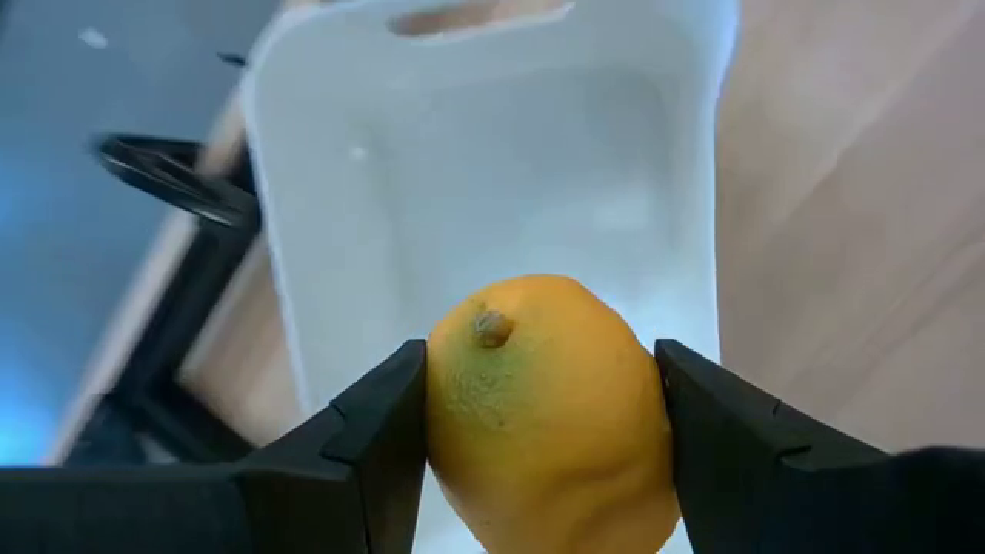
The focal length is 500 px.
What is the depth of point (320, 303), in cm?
16.9
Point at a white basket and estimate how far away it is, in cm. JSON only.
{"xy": [487, 154], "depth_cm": 21.3}
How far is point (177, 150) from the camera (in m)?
0.237
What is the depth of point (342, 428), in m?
0.066
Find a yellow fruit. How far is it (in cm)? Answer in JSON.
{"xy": [548, 425], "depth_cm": 8.1}
